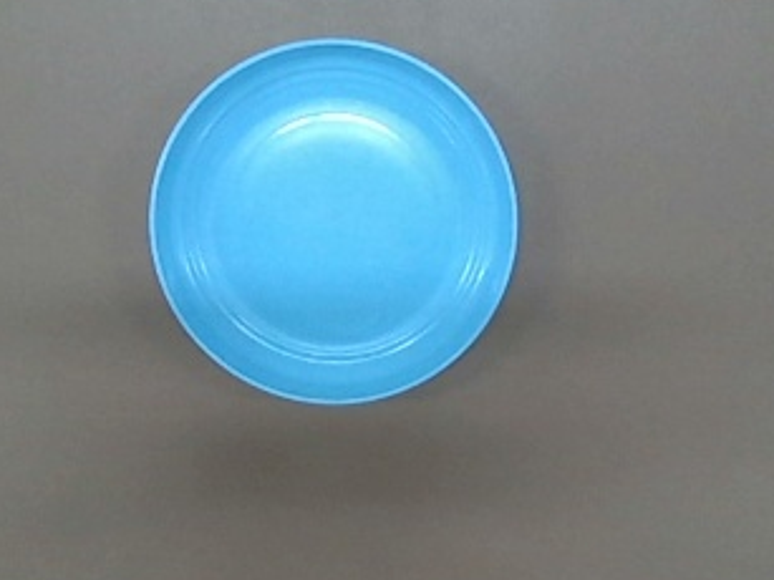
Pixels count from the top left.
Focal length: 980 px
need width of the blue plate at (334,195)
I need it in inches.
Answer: 7.7 inches
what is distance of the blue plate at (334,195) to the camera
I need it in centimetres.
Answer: Somewhere near 53.8 centimetres.
